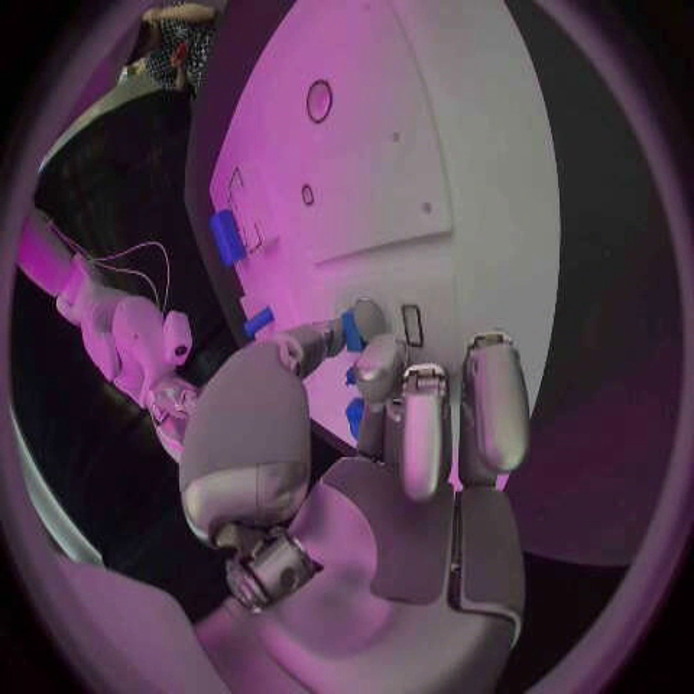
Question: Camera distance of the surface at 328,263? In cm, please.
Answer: 14.6 cm

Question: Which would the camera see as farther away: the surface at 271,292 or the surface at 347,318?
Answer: The surface at 271,292

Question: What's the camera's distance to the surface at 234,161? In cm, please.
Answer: 16.4 cm

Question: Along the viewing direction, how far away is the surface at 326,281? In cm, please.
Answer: 15.5 cm

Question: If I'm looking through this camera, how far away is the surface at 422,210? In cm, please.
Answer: 8.2 cm

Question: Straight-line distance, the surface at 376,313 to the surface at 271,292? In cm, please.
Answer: 16.2 cm

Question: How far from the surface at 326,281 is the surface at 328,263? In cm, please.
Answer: 1.3 cm

